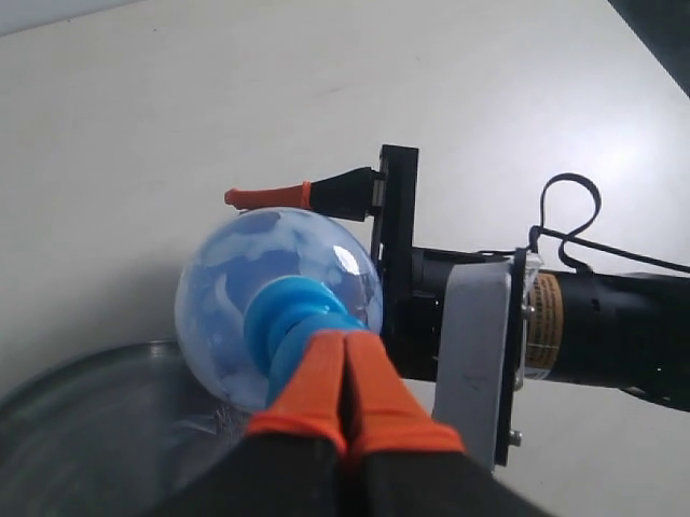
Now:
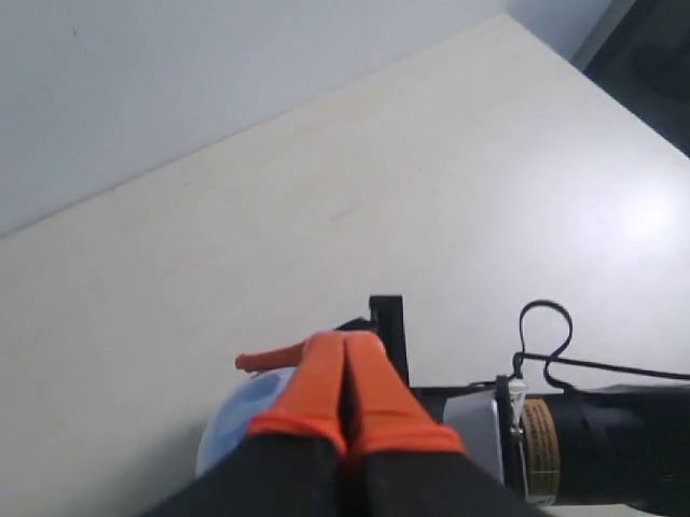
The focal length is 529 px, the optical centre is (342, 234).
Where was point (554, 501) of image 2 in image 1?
[547, 375]
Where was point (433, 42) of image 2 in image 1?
out of view
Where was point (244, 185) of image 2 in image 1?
[223, 23]
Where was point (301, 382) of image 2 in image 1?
on the gripper
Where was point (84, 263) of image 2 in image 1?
[30, 82]
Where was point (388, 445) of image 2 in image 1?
on the gripper
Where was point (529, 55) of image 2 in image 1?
out of view
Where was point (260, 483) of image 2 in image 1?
on the gripper
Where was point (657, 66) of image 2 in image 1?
out of view
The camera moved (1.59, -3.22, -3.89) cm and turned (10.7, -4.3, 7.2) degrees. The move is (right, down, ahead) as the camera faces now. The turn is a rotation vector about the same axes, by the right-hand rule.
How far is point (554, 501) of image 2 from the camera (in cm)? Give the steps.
Match in image 1: (547, 375)
Lens distortion: small
Without the rotation = (547, 375) rotated by (-10.7, 4.3, -7.2) degrees = (635, 461)
Disparity in x = 635 − 554 = 81 px
Pixels from centre = 635 − 342 = 293 px
Depth = (focal length × move right − pixels from centre × move ahead) ÷ disparity = (529 × 1.59 − 293 × (-3.89)) ÷ 81 = (841.11 − (-1139.77)) ÷ 81 = 1980.88 ÷ 81 = 24.5 cm
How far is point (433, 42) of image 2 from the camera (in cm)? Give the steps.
Match in image 1: out of view, so can't triangulate
Depth by eye ≈ 74.3 cm
